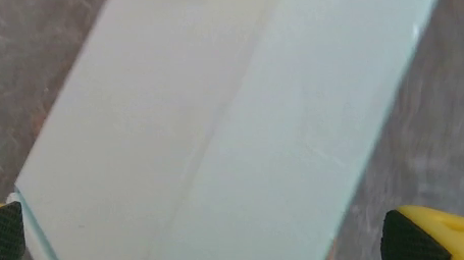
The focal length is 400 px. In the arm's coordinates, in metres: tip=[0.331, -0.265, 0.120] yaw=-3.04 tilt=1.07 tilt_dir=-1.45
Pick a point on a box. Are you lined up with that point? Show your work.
Box: pixel (234, 116)
Going straight down, the gripper lands at: (204, 229)
Offset right in the picture ≈ 0.009 m
Offset up in the picture ≈ 0.027 m
Picture right, in the arm's axes = (cos(yaw), sin(yaw)) = (cos(-3.04), sin(-3.04)) = (-0.995, -0.101)
Picture up, in the arm's axes = (-sin(yaw), cos(yaw)) = (0.101, -0.995)
Move = offset right * picture right + offset up * picture up = 0.009 * (-0.995, -0.101) + 0.027 * (0.101, -0.995) = (-0.006, -0.028) m
Target = tip + move = (0.331, -0.265) + (-0.006, -0.028) = (0.325, -0.293) m
Length of the move = sqrt((-0.006)^2 + (-0.028)^2) = 0.029 m
Lined up (within 0.02 m)? 0.029 >= 0.02, so no
